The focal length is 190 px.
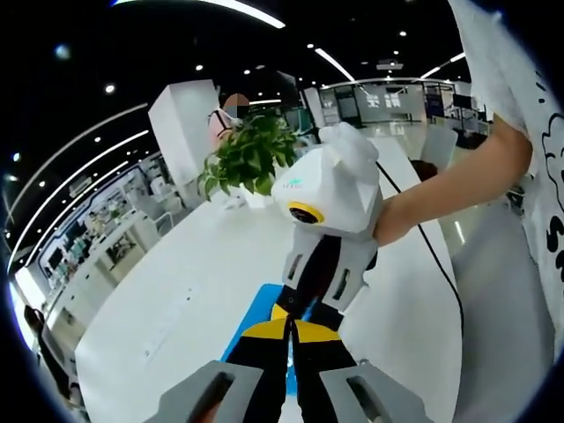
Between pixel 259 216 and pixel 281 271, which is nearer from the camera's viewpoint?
pixel 281 271

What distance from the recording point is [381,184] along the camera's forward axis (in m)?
0.625

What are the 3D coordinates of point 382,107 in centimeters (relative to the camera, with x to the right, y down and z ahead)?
(283.9, -385.8, 445.0)

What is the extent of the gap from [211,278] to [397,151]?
1139mm

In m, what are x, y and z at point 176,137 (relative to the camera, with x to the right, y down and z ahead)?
(-1.893, -1.500, 2.324)

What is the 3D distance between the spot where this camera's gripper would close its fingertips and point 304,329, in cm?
1.8

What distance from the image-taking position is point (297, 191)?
4.77 inches

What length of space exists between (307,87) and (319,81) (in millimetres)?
458

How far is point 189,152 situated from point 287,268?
3.025 meters

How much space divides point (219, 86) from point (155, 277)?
405.8 cm

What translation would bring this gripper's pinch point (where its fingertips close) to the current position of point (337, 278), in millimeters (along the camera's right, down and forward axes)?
(33, -17, 33)

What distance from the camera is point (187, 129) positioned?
2.306 metres

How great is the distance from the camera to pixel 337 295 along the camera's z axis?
0.143 m

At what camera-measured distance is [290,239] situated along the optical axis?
510 millimetres

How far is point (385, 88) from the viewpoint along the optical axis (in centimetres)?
401.7

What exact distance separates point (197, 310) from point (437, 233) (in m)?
0.607

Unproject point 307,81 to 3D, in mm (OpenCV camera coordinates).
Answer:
(431, -4517, 4369)

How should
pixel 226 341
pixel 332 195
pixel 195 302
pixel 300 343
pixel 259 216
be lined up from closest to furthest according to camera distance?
pixel 300 343
pixel 332 195
pixel 226 341
pixel 195 302
pixel 259 216

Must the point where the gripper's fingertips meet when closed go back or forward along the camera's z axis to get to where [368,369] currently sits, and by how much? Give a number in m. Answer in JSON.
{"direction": "back", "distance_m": 0.065}

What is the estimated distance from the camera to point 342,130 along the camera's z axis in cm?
11.2

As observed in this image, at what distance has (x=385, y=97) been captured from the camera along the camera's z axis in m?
4.210

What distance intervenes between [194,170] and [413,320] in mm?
3160

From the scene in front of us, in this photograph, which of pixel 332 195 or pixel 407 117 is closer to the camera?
pixel 332 195

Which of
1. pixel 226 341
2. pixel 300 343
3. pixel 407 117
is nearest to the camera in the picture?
pixel 300 343

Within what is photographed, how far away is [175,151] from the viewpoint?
248.1cm

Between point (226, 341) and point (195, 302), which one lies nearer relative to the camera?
point (226, 341)

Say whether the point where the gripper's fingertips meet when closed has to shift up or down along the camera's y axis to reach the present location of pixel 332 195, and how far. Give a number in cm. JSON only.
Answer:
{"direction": "up", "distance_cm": 8.0}
